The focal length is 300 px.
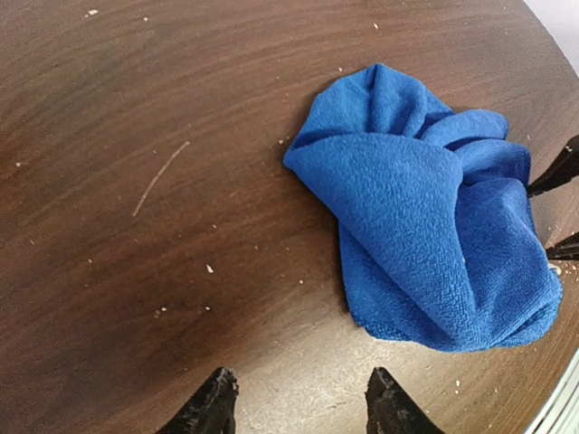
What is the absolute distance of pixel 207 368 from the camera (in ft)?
0.49

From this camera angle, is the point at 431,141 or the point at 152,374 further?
the point at 431,141

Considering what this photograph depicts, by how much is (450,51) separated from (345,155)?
22.3cm

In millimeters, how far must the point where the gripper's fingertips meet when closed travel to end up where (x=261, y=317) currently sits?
73

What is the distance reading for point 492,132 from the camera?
0.22m

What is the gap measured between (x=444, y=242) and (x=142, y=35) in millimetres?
243

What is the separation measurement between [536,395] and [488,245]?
0.22 m

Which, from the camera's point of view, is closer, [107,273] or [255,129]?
[107,273]

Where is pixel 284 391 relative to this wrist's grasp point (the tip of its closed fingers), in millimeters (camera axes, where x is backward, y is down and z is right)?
(-64, 42, -8)

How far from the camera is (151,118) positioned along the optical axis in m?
0.17

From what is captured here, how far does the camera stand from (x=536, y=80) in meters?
0.30

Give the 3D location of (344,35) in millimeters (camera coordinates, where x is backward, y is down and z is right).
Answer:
(-220, -160, 39)

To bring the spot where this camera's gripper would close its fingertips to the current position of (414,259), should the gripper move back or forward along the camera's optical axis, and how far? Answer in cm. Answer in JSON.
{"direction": "forward", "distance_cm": 3.7}

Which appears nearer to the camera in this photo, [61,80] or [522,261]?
[522,261]

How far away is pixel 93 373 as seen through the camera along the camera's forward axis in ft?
0.43

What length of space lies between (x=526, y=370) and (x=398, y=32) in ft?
1.11

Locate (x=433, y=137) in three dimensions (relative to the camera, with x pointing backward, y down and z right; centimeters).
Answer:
(-19.4, -6.2, 9.6)

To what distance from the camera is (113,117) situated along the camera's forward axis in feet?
0.53

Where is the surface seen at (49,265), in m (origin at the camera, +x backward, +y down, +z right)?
(-0.137, 0.023, -0.145)

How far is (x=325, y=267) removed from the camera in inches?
6.97

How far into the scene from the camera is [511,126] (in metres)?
0.26

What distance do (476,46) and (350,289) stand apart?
1.065ft

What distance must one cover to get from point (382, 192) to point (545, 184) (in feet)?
0.57

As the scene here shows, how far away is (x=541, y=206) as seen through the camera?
0.24 m

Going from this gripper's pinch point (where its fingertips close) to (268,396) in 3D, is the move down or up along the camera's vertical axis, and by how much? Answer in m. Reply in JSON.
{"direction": "down", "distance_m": 0.044}
